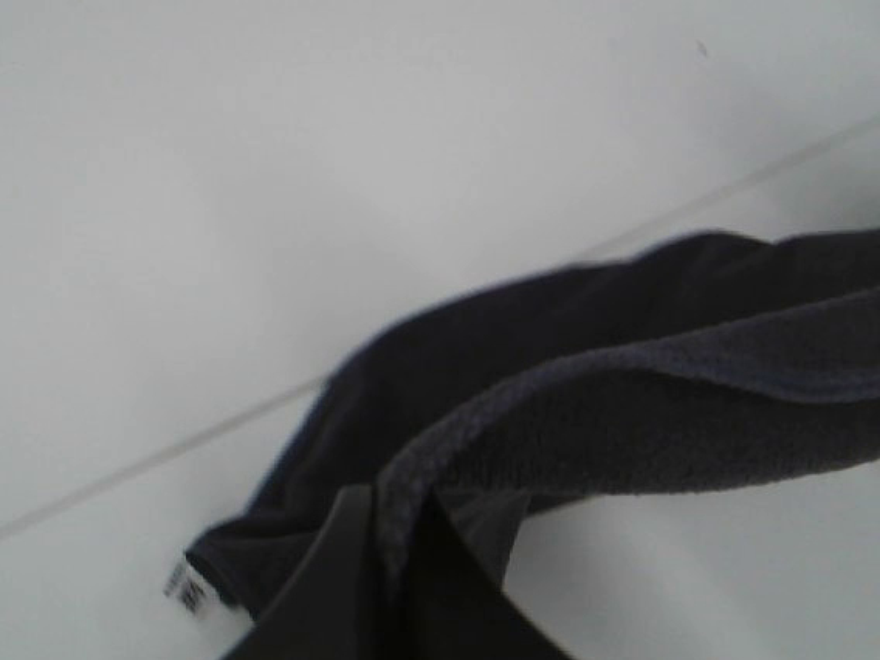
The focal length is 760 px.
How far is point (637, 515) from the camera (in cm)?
31.7
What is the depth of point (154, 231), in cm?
39.8
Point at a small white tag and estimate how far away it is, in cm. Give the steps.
Location: (189, 589)
Opposite edges: (172, 574), (208, 610)
Apparent size = √((208 - 172)² + (610 - 574)²) = 51 px
Physical size ≈ 2.1 cm
Depth = focal length × physical size / apparent size = 760 × 2.1 / 51 = 31.3 cm
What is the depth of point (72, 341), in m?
0.366
